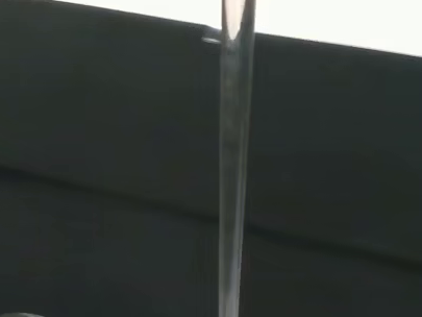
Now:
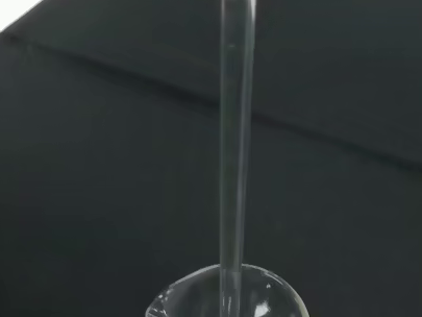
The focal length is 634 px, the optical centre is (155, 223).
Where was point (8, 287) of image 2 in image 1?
out of view
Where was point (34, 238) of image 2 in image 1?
out of view
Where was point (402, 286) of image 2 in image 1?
[186, 316]
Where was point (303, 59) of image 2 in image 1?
[101, 129]
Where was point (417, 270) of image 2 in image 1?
[197, 301]
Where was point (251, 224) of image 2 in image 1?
[57, 279]
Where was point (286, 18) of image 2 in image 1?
[85, 93]
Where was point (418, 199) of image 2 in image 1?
[198, 241]
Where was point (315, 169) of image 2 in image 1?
[112, 224]
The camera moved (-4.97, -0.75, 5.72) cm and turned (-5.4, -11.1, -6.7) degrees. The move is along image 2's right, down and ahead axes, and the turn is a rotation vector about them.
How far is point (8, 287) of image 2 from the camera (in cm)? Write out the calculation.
In image 1: out of view, so can't triangulate
Estimated depth ≈ 42.8 cm
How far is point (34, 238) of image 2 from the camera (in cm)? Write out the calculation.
In image 1: out of view, so can't triangulate
Estimated depth ≈ 45.6 cm
